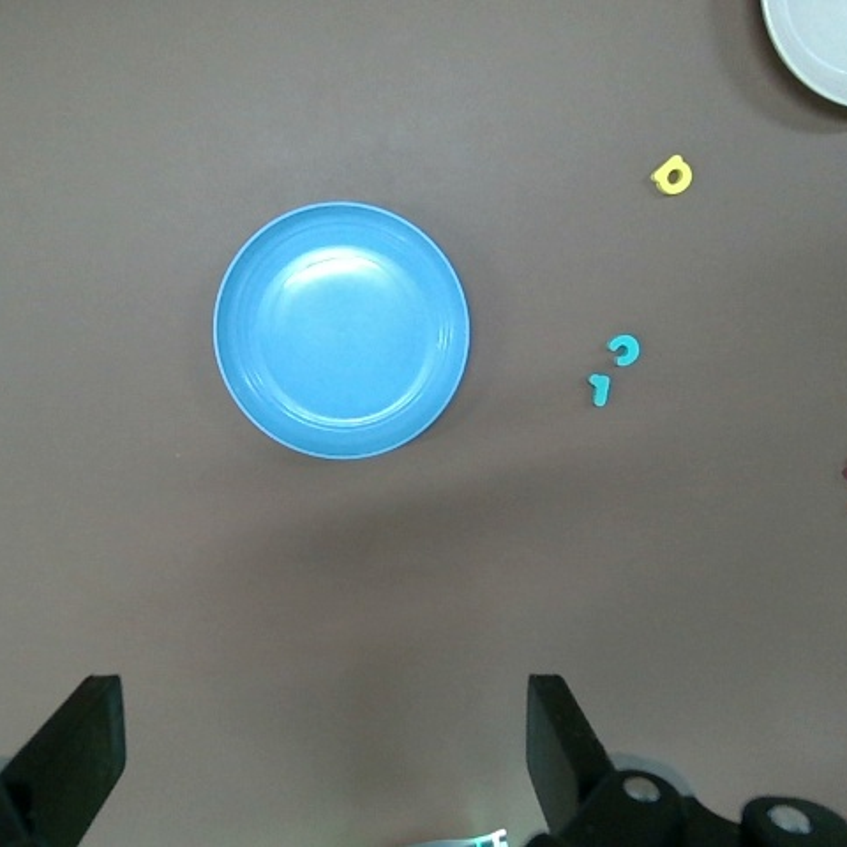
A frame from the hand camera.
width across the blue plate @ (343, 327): 197 mm
